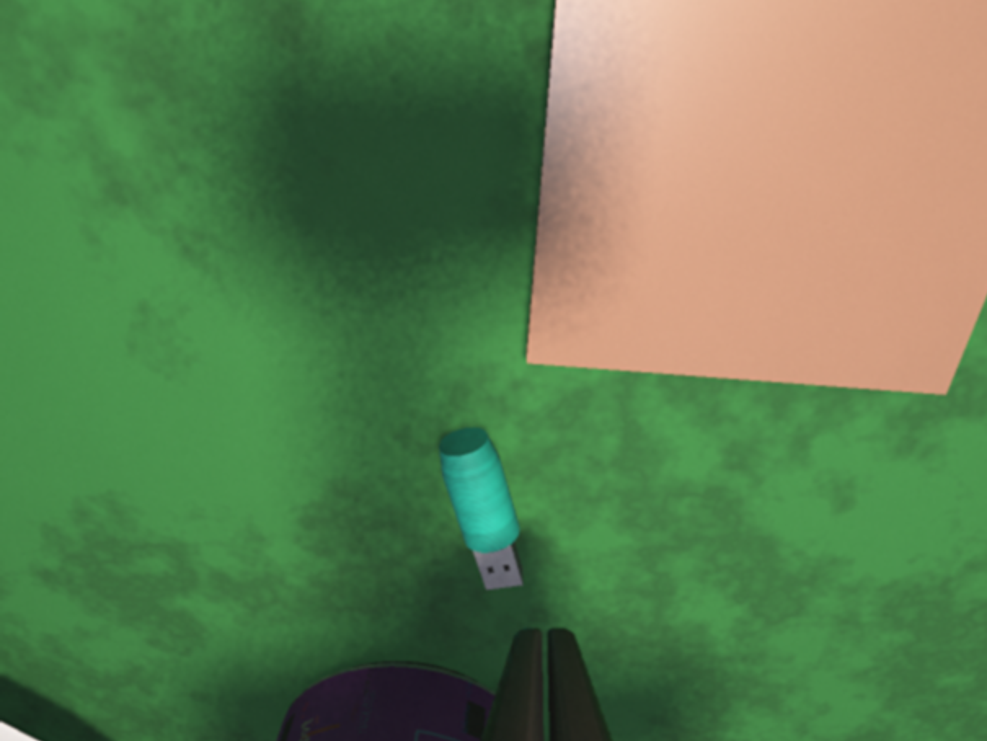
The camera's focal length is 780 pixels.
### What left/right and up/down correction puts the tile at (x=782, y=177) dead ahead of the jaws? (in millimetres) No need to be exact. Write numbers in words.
Thirty-seven millimetres right / sixty-four millimetres up

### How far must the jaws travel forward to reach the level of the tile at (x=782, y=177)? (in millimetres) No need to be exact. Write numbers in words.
Thirty-seven millimetres

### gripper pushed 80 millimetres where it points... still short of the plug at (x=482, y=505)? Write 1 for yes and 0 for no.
0

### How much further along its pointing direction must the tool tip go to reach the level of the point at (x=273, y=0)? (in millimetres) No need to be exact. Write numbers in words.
Forty-four millimetres

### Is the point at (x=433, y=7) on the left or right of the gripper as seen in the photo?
Left

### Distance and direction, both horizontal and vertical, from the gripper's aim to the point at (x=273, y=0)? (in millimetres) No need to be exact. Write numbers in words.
Forty-two millimetres left / eighty-nine millimetres up

